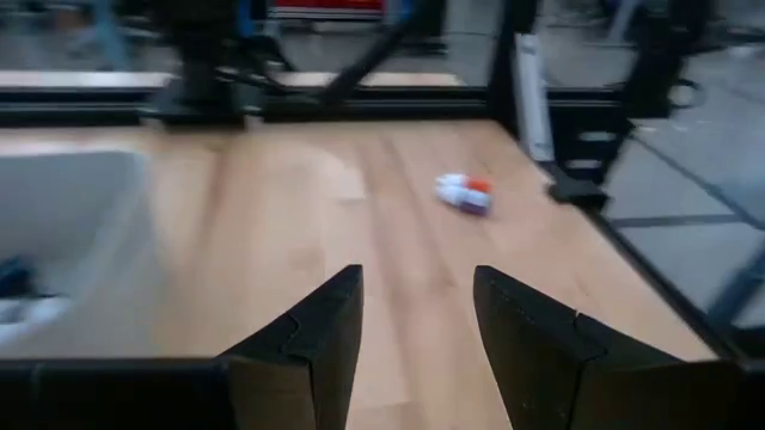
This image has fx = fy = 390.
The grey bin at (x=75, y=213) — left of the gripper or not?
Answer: Yes.
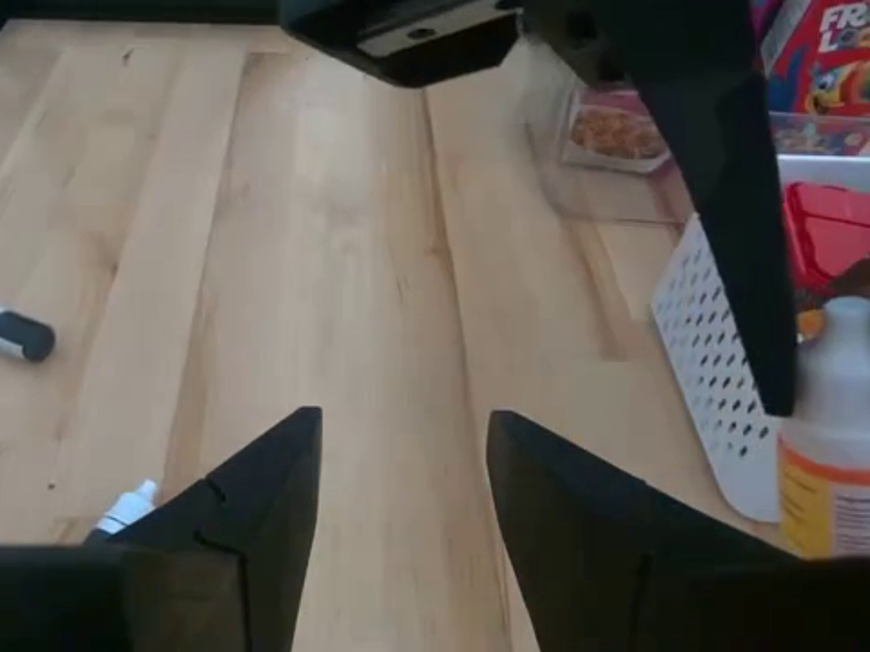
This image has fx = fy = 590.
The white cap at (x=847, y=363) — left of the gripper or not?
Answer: No.
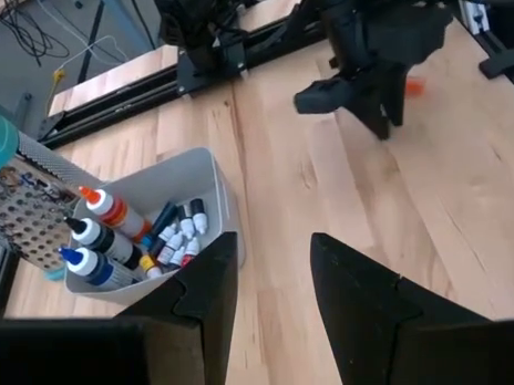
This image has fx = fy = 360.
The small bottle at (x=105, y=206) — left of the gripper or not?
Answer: Yes.
